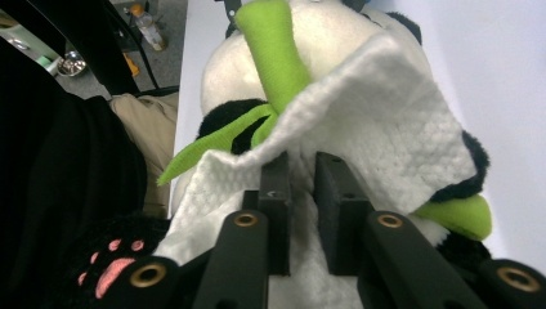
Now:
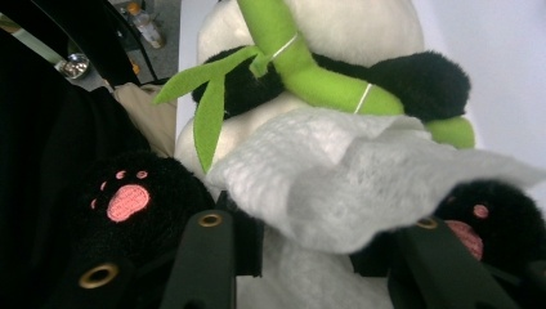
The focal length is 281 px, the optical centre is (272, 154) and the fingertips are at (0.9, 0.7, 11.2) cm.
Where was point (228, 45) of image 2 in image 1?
[236, 91]
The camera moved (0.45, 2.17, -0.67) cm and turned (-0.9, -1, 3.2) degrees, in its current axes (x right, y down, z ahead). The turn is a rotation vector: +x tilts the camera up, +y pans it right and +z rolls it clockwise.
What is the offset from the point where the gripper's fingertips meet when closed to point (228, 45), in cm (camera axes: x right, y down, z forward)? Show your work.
In image 1: (236, 91)
Lens distortion: small
Without the rotation = (236, 91) rotated by (0.9, 1, -3.2) degrees = (237, 88)
Shift in y = 88 - 45 = 43 px
Pixels from centre = 88 - 154 = -66 px
Depth = (focal length * move down - pixels from centre * move ahead) / shift = (281 * 2.17 - (-66) * (-0.67)) / 43 = (609.77 - 44.22) / 43 = 565.55 / 43 = 13.2 cm
Right of the camera = (x - centre x) * depth / focal length = (228 - 272) * 13.2 / 281 = -2.1 cm
Down from the camera = (y - centre y) * depth / focal length = (45 - 154) * 13.2 / 281 = -5.1 cm
Offset = (right, down, depth) - fingertips = (-2.1, -5.1, 13.2) - (0.9, 0.7, 11.2) = (-3.0, -5.8, 2.0) cm
Between the fingers? no
